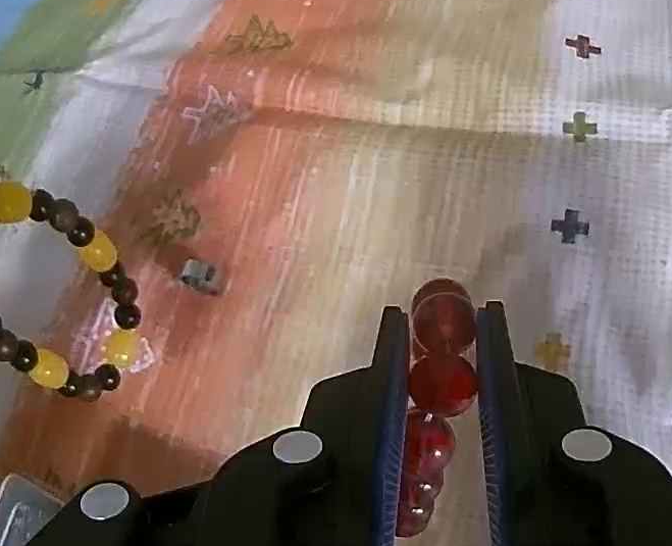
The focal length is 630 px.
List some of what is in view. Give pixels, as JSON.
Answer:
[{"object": "red bead bracelet", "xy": [442, 380]}]

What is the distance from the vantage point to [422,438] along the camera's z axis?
121 millimetres

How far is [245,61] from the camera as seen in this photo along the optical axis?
344 mm

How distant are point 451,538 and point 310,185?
17.0 cm

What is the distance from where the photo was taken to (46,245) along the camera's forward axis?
311mm

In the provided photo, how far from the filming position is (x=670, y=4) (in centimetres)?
29.6

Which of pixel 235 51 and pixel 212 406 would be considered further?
pixel 235 51

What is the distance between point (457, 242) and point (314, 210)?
68 mm

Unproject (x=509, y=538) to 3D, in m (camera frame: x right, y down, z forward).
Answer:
(0.020, 0.034, 0.072)

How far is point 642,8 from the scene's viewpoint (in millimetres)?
299

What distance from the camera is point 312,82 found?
0.325m

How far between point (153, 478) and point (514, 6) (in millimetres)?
303

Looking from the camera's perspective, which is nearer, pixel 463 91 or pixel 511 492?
pixel 511 492

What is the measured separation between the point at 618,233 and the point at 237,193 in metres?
0.178

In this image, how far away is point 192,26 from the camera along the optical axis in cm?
37.0

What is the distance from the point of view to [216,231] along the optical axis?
0.971ft

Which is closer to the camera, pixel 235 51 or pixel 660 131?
pixel 660 131

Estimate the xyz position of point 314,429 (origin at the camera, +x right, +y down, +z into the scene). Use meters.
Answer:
(-0.004, 0.023, 0.092)
